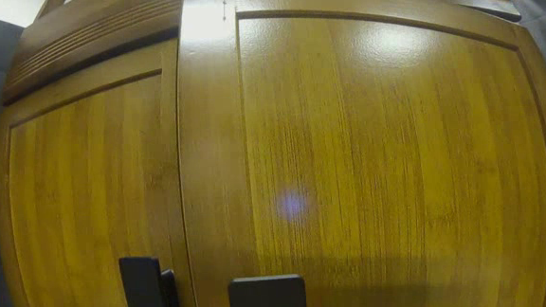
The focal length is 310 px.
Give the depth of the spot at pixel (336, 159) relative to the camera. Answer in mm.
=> It's roughly 175 mm from the lens.
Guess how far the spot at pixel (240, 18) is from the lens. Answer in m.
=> Close to 0.194 m.
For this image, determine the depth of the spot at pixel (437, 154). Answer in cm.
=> I'd estimate 17.5 cm.
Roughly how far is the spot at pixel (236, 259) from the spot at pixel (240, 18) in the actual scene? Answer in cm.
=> Estimated: 17.8 cm.
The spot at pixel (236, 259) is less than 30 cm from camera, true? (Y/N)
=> Y
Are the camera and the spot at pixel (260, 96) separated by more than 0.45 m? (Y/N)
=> N
